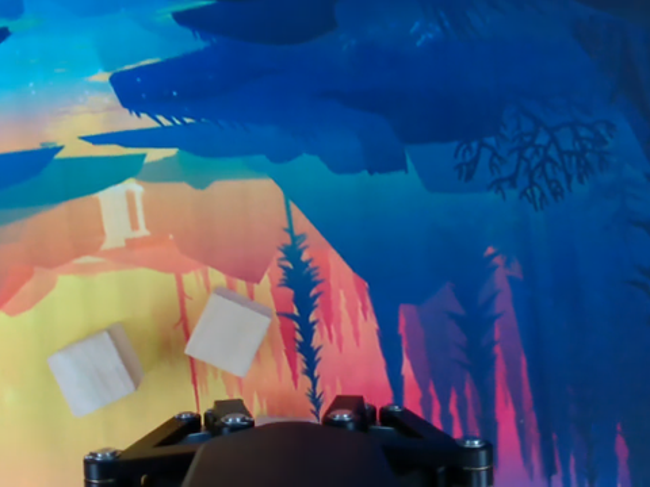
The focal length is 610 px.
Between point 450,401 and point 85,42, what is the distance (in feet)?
0.821

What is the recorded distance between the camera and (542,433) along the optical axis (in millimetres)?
318

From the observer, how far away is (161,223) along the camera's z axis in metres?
0.295

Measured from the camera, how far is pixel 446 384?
312 millimetres

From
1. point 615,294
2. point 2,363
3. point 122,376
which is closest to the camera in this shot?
point 122,376

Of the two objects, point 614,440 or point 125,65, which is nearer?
point 125,65

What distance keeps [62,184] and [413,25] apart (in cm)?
18.6

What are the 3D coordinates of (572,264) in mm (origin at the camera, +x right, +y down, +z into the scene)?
(124, 11, 315)

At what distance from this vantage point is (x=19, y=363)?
29.2cm

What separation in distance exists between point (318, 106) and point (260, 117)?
0.029 meters

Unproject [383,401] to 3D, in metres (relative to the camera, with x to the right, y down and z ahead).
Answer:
(0.030, 0.080, 0.309)

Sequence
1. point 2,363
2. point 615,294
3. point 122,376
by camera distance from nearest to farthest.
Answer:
point 122,376, point 2,363, point 615,294

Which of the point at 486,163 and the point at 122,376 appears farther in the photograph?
the point at 486,163

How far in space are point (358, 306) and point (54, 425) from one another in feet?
0.528

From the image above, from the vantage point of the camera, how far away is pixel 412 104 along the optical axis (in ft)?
0.995

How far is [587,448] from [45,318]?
28.0 centimetres

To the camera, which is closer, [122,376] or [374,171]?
[122,376]

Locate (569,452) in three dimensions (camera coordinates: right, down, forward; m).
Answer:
(0.125, 0.107, 0.320)

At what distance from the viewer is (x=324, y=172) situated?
0.301 metres

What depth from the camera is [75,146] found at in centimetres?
28.9

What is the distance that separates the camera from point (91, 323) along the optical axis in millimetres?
294

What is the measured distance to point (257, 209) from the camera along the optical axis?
11.79 inches

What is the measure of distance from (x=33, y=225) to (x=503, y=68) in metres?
0.241
